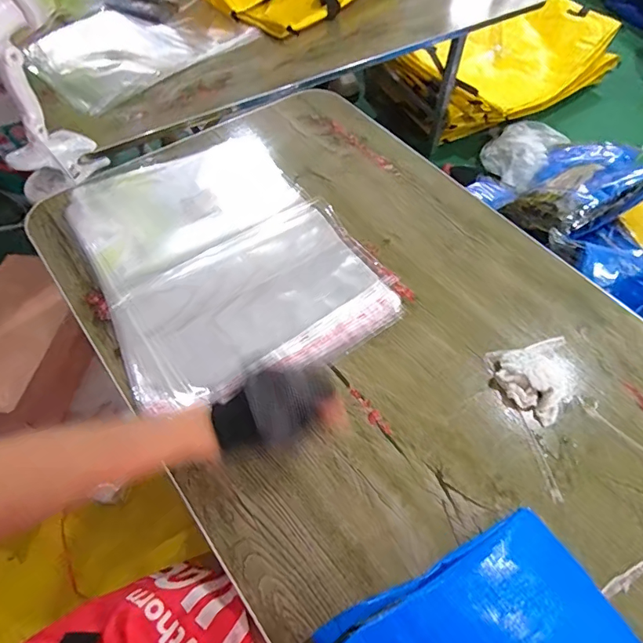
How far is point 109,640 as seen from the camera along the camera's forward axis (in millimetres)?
411

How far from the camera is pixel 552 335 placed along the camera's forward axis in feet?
1.900

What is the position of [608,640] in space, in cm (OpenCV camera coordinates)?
(22.1, 24.6, 34.4)

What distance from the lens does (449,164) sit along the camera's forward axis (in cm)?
140.9

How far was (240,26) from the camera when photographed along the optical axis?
97.6 cm

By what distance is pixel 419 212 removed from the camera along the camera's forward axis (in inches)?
27.77

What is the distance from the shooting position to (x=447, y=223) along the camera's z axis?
0.693 metres

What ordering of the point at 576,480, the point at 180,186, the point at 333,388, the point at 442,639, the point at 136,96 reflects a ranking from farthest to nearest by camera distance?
1. the point at 136,96
2. the point at 180,186
3. the point at 576,480
4. the point at 333,388
5. the point at 442,639

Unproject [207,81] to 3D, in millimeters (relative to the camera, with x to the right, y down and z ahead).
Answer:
(-225, -474, 880)

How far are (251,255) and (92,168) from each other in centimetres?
37.4

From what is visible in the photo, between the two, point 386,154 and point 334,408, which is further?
point 386,154

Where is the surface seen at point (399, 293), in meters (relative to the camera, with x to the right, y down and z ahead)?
(0.105, -0.038, 0.602)

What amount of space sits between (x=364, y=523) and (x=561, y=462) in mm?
232

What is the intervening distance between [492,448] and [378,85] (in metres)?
1.468

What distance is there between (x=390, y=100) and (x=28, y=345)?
4.423 ft

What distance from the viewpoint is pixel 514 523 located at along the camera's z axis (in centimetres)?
39.8

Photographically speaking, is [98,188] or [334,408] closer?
[334,408]

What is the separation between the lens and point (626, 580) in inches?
17.12

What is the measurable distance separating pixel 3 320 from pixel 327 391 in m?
0.879

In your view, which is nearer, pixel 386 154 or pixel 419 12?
pixel 386 154

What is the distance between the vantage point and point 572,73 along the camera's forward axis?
1.560 meters

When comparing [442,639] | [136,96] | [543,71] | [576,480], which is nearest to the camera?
[442,639]

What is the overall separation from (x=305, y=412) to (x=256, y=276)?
0.253 metres
